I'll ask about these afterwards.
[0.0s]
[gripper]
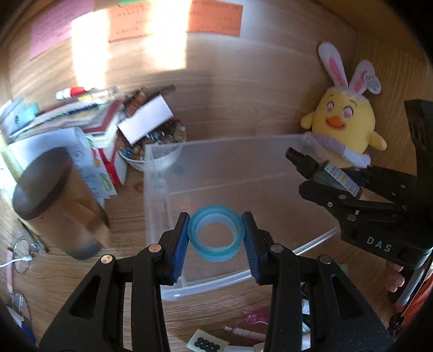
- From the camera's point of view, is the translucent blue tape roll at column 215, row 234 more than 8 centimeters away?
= yes
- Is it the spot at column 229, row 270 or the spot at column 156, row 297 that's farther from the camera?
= spot at column 229, row 270
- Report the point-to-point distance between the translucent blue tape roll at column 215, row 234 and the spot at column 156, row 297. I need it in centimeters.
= 15.4
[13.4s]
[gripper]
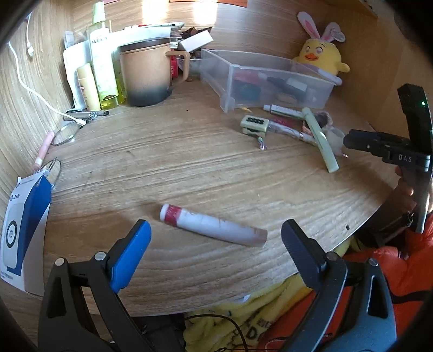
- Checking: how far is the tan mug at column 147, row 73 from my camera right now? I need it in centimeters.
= 20.2
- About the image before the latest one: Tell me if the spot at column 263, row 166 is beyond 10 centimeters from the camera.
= yes
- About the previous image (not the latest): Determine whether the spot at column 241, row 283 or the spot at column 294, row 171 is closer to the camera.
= spot at column 241, row 283
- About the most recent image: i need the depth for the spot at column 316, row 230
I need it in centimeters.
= 13.0
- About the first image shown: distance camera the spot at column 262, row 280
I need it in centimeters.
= 6.4
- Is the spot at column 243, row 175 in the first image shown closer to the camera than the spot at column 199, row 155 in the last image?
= no
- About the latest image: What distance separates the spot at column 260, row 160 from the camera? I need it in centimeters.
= 18.3
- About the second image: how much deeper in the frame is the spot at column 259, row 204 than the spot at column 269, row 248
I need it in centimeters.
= 2.6
